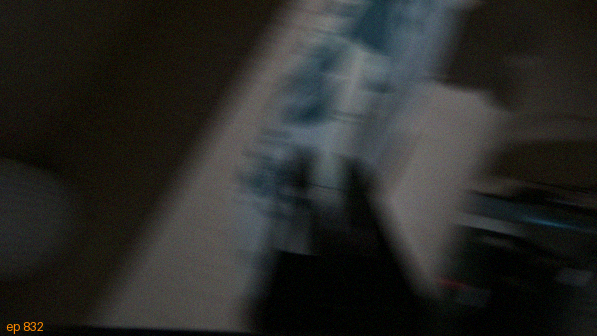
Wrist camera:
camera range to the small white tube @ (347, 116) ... 12 centimetres
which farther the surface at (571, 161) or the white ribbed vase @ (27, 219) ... The surface at (571, 161)
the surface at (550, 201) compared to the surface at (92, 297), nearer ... The surface at (92, 297)
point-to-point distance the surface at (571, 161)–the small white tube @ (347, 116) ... 115 centimetres
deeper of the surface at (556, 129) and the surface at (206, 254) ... The surface at (556, 129)
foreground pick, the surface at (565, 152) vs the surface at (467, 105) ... The surface at (467, 105)
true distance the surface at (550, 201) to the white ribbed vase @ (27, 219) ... 65 centimetres
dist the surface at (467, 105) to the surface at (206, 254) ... 23 centimetres
